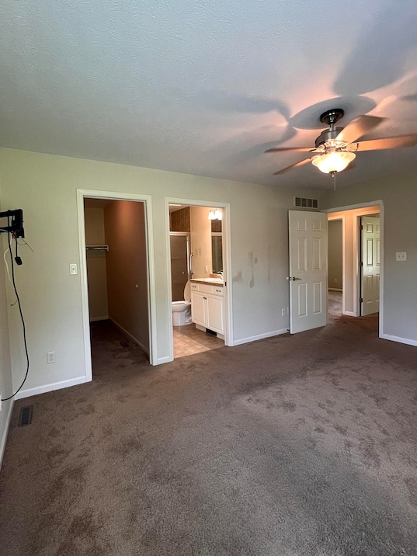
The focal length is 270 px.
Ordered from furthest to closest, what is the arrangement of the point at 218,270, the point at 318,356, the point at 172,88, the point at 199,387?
the point at 218,270 → the point at 318,356 → the point at 199,387 → the point at 172,88

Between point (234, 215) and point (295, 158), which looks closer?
point (295, 158)

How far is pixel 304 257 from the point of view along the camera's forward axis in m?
4.68

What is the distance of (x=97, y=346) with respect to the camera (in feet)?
13.7

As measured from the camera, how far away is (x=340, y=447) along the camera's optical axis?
1985mm

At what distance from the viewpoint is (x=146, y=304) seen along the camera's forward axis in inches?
142

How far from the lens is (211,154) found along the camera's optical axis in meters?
2.82

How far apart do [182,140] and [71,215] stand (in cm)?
141

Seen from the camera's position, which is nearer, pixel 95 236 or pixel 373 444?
pixel 373 444

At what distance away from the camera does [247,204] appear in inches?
161

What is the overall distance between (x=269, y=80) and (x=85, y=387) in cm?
317

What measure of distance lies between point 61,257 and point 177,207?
135 inches

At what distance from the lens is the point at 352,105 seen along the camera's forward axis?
200 centimetres

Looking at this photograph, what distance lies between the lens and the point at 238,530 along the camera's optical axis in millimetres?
1407

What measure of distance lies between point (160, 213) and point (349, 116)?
2133mm

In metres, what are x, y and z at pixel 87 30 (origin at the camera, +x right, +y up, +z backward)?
(-0.58, 1.19, -1.22)

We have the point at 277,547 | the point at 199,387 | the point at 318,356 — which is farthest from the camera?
the point at 318,356

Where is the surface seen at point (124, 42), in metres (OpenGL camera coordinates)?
(-0.43, 1.19, -1.30)

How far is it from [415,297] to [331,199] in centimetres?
205

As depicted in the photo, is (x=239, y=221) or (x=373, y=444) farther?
(x=239, y=221)

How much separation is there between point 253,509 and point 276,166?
323cm

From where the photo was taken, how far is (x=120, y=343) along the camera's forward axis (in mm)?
4325

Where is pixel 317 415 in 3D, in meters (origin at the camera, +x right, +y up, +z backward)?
(0.91, -1.15, -2.37)
